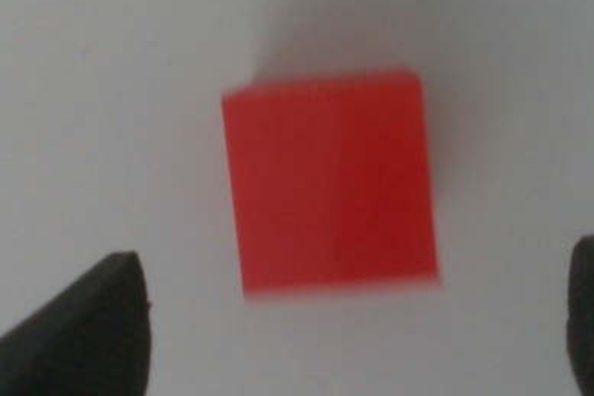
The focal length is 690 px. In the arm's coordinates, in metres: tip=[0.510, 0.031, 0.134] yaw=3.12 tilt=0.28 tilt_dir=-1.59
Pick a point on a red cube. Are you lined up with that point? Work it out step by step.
Red cube: at (327, 136)
Going straight down, the gripper lands at: (359, 233)
Offset right in the image: about -0.007 m
Offset up in the image: about 0.024 m
Image right, in the arm's axes = (cos(yaw), sin(yaw)) = (cos(3.12), sin(3.12)) = (-1.000, 0.022)
Image up, in the arm's axes = (-sin(yaw), cos(yaw)) = (-0.022, -1.000)
Move = offset right * image right + offset up * image up = -0.007 * (-1.000, 0.022) + 0.024 * (-0.022, -1.000) = (0.006, -0.024) m
Target = tip + move = (0.510, 0.031) + (0.006, -0.024) = (0.516, 0.007) m
Distance to move = sqrt(0.006^2 + (-0.024)^2) = 0.025 m
Lined up (within 0.02 m)? 0.025 >= 0.02, so no
